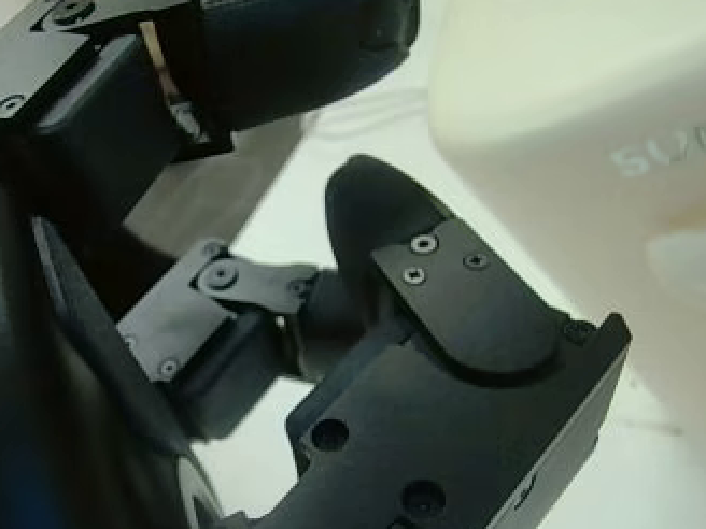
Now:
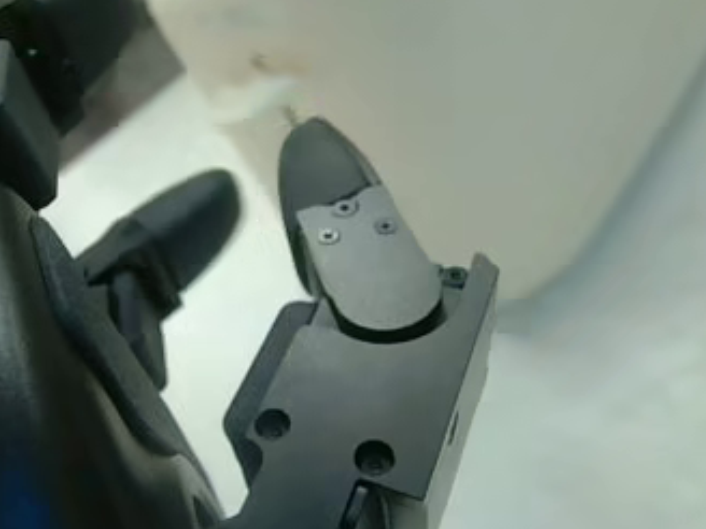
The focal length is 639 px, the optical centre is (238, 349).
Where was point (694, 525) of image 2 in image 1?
out of view
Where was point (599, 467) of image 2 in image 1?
out of view
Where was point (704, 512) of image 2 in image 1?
out of view
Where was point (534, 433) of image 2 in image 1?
out of view
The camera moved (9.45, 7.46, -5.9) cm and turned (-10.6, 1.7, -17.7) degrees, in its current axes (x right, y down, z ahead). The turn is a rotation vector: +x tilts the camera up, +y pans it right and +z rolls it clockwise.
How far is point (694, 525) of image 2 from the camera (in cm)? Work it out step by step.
In image 1: out of view, so can't triangulate
Depth ≈ 17.7 cm
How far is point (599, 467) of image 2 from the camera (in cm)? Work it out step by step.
In image 1: out of view, so can't triangulate
Depth ≈ 19.9 cm
